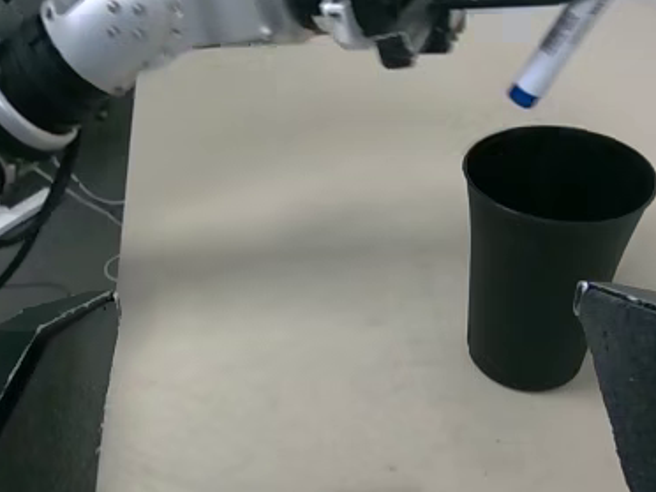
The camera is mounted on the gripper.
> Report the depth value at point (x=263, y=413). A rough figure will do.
35 centimetres.
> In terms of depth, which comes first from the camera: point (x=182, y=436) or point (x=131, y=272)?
Point (x=182, y=436).
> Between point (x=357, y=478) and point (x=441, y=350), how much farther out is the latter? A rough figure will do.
6 centimetres.
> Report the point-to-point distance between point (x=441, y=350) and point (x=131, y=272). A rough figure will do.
20 centimetres.
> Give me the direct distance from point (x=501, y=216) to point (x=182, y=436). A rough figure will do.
18 centimetres.
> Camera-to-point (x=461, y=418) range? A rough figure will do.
34 centimetres.
